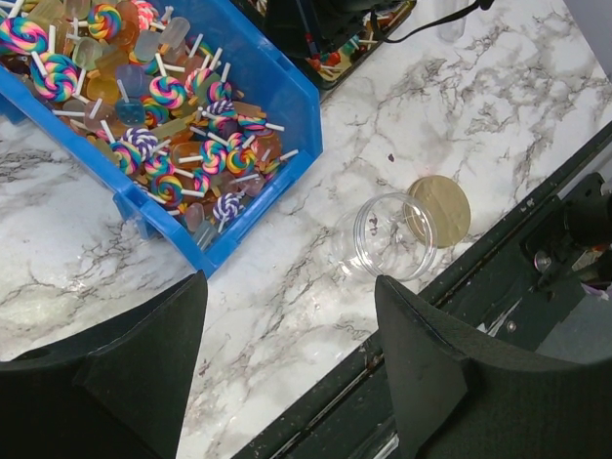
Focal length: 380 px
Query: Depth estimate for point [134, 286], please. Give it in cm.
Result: It's roughly 31.8cm from the lens.
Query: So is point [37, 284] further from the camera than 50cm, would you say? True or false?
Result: False.
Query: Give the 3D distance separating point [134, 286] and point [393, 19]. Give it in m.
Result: That's roughly 0.389m.
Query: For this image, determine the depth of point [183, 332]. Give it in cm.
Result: 12.0cm, roughly.
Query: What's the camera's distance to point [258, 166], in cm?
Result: I'd say 33.6cm.
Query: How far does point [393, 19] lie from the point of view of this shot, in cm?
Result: Estimated at 42.9cm.
